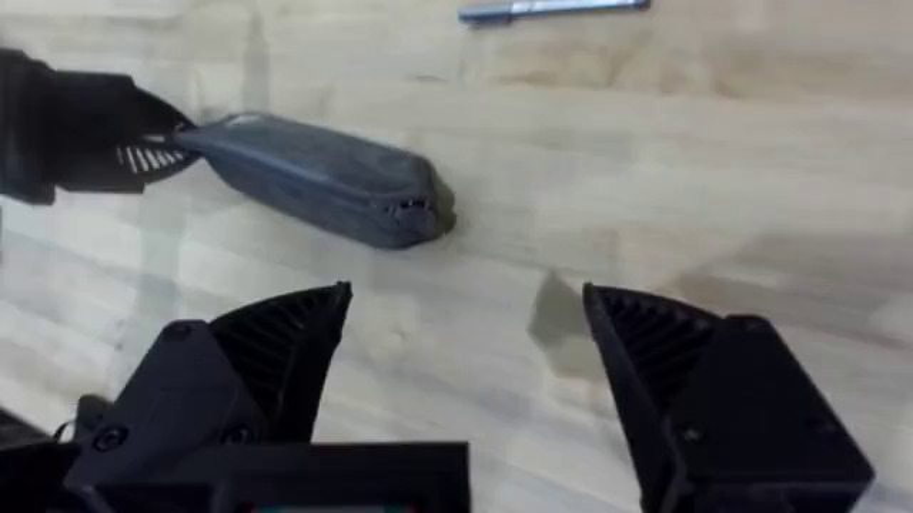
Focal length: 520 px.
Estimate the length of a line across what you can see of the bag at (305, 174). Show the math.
Real span: about 7.5 cm
Edge pixels: (292, 215), (321, 127)
Span in the image = sqrt((321 - 292)^2 + (215 - 127)^2) = 93 px
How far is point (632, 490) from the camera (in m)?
0.353
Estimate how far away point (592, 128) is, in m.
0.371
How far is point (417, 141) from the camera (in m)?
0.428
